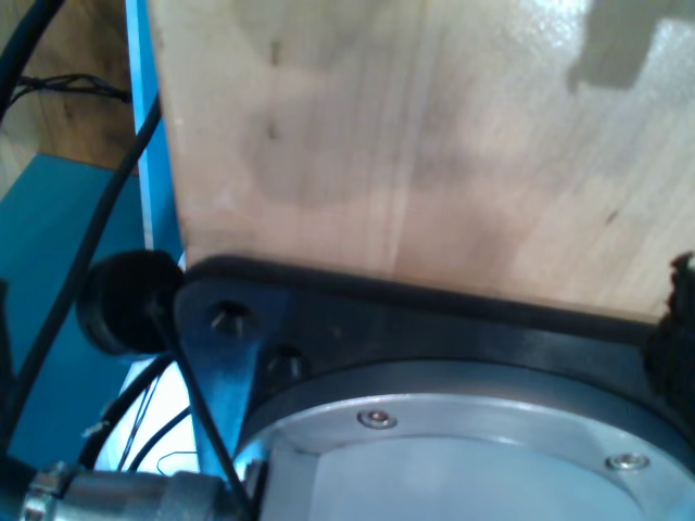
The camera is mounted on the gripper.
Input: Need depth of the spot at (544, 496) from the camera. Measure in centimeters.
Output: approx. 13.3 centimeters
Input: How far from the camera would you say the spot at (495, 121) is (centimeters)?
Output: approx. 10.8 centimeters
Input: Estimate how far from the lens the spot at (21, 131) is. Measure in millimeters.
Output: approx. 1336 millimeters
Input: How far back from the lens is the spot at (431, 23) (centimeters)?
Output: approx. 9.8 centimeters
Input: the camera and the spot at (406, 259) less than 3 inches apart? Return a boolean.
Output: false
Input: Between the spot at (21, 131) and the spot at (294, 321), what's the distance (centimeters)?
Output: approx. 138.0 centimeters
